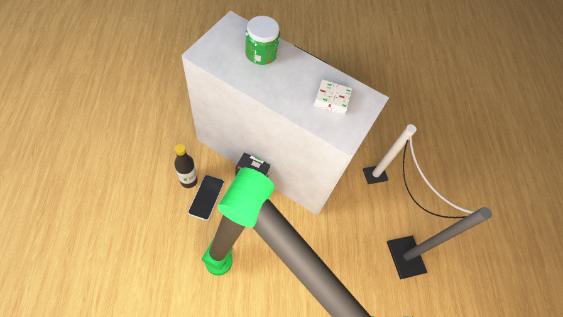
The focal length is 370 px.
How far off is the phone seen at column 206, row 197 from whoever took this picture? Around 125.6 centimetres.
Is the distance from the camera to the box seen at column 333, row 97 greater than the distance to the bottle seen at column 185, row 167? Nope.
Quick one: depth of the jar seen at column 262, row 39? Around 91.5 centimetres.
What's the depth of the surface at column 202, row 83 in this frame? Around 102.8 centimetres.
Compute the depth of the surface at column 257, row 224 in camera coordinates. Around 56.6 centimetres.
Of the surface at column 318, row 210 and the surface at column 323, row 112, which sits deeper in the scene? The surface at column 318, row 210.
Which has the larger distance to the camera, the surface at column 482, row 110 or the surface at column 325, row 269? The surface at column 482, row 110.
